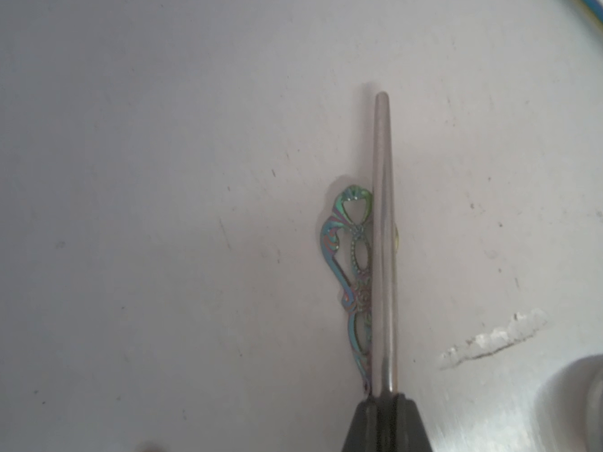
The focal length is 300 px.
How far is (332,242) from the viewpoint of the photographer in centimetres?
10.6

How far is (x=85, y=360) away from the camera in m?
0.125

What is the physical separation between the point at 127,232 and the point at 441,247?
0.368 ft

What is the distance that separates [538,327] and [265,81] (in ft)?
0.418

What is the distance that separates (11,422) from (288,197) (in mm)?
121

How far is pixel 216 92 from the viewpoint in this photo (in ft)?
0.395

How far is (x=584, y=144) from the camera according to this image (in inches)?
3.55

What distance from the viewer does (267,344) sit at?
0.112m

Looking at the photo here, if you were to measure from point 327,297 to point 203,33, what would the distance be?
0.100 metres

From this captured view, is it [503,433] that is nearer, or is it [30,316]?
[503,433]

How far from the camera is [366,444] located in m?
0.068

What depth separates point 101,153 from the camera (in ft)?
0.421

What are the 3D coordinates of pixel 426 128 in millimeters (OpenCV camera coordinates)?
(46, -33, 103)

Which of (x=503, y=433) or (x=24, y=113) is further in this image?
(x=24, y=113)

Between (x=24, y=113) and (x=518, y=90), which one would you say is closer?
(x=518, y=90)

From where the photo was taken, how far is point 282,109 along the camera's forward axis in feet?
0.377

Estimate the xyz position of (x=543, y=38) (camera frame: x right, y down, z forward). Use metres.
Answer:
(0.087, -0.064, 0.095)

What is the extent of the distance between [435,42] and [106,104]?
0.121 meters

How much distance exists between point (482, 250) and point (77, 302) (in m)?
0.145

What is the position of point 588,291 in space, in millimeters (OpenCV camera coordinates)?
(101, 21, 87)

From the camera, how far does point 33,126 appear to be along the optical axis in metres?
0.134
